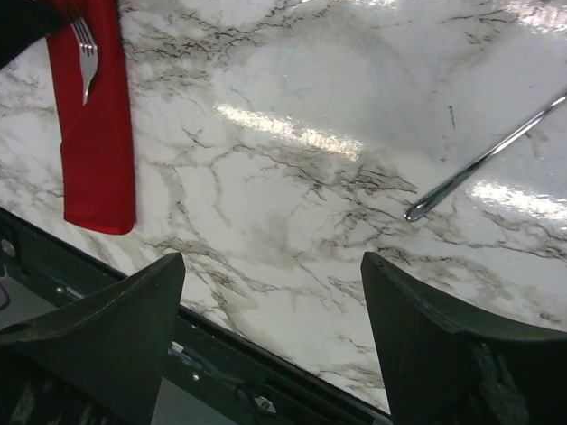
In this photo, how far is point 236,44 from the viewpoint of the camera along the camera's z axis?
0.779 feet

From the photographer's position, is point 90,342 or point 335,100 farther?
point 335,100

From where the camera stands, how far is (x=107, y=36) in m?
0.266

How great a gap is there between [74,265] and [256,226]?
0.999 ft

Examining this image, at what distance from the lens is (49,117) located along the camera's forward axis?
1.180ft

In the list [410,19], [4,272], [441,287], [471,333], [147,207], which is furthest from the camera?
[4,272]

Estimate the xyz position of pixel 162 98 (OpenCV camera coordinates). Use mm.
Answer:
(-97, -91, 284)

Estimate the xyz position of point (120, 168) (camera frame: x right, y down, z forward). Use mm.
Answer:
(-147, -40, 318)

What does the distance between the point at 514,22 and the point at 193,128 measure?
0.709ft

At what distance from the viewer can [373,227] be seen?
0.806 ft

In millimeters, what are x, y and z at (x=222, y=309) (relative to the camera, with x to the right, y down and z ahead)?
(-61, 98, 357)

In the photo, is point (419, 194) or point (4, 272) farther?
point (4, 272)

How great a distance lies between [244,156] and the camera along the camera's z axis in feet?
0.887

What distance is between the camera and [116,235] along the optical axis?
0.391m

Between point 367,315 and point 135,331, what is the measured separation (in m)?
0.213

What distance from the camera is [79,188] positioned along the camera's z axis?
347 mm

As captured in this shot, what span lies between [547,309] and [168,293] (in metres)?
0.223

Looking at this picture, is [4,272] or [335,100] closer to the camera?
[335,100]

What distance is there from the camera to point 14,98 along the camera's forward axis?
373mm

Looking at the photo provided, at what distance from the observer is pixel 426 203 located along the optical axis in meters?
0.222

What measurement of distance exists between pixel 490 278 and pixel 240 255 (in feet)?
0.633

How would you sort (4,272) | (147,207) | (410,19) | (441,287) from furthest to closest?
(4,272) > (147,207) > (441,287) > (410,19)

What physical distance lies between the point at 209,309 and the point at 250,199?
148 mm
